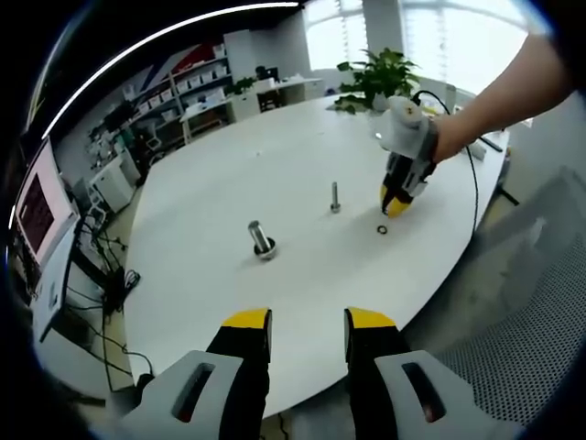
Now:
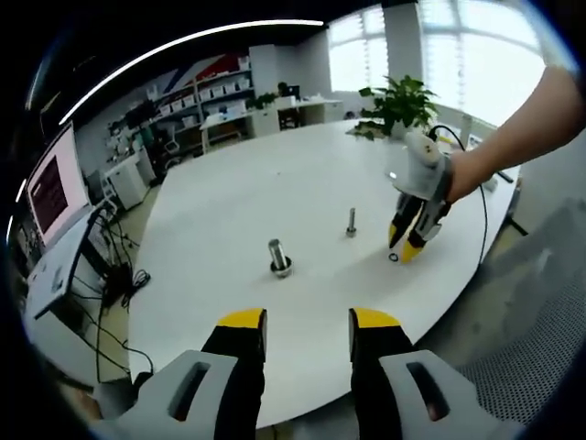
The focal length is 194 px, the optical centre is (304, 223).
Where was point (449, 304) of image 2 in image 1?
[443, 277]
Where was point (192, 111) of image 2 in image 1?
[171, 105]
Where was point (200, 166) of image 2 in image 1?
[182, 158]
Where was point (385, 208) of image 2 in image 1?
[369, 180]
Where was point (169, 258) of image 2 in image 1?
[157, 254]
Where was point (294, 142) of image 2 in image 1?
[275, 123]
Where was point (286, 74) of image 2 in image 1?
[263, 58]
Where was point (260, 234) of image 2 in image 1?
[243, 218]
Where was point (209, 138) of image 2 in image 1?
[190, 130]
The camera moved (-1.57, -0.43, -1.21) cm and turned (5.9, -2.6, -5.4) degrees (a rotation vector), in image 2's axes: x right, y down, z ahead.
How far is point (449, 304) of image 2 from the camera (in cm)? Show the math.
Same point in image 1: (443, 277)
Lens distortion: too large to triangulate
Depth ~ 22.6 cm
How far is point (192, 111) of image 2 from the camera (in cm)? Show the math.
Same point in image 1: (171, 105)
Lens distortion: too large to triangulate
Depth ~ 355.3 cm
